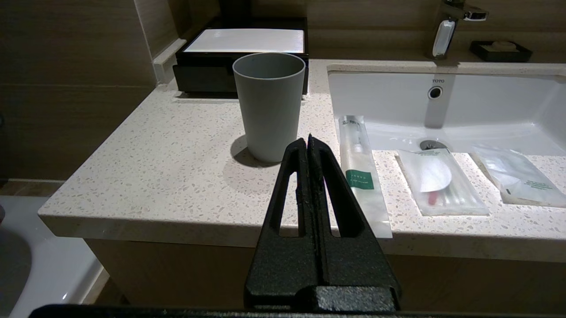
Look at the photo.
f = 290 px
Q1. in camera coordinates (x right, y forward, z up), what is the position of the green label? use m.
A1. (0.082, 0.314, -0.015)

Q2. Relative to the camera, what is the 3D location of the grey plastic cup? Give three values in m along the axes x right, y forward, z up.
A2. (-0.018, 0.343, 0.110)

Q3. Estimate the camera-relative 3D coordinates of the small packet. Units: m. Axes: x right, y forward, z up.
A3. (0.261, 0.307, -0.025)

